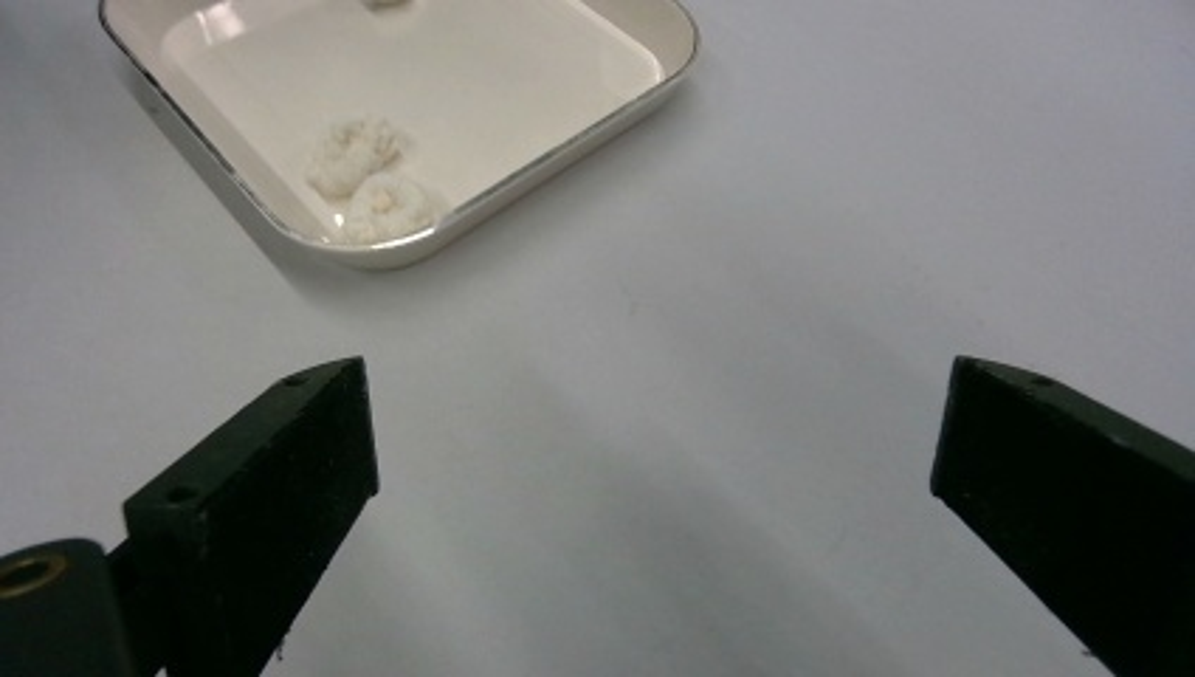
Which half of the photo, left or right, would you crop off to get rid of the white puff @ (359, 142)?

Left.

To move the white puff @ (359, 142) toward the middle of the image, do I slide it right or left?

Right.

